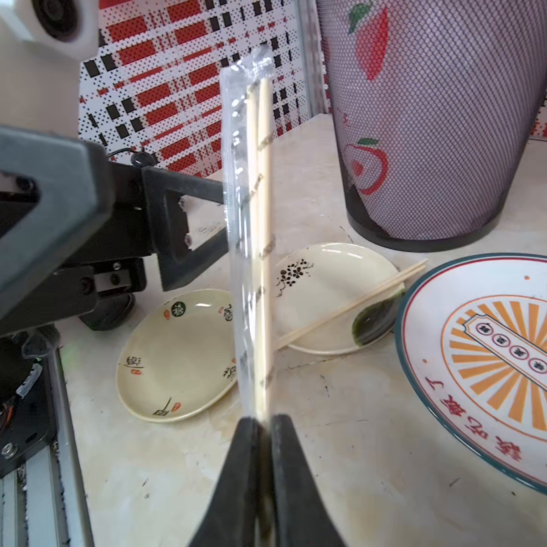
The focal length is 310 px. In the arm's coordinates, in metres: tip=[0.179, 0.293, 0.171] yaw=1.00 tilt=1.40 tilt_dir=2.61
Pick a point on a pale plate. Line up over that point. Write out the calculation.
Pale plate: pixel (178, 363)
Going straight down, the gripper lands at: (263, 443)
Error right in the picture ~ -0.128 m
Error up in the picture ~ 0.162 m
Picture right, in the arm's axes = (cos(yaw), sin(yaw)) = (cos(1.00), sin(1.00)) = (0.540, 0.841)
Picture up, in the arm's axes = (-sin(yaw), cos(yaw)) = (-0.841, 0.540)
Move = error right * picture right + error up * picture up = -0.128 * (0.540, 0.841) + 0.162 * (-0.841, 0.540) = (-0.205, -0.020) m
Goal = tip + move = (0.179, 0.293) + (-0.205, -0.020) = (-0.026, 0.273) m
Length of the move = sqrt((-0.205)**2 + (-0.020)**2) = 0.206 m
Lined up to begin with (within 0.02 m)? 0.206 >= 0.02, so no
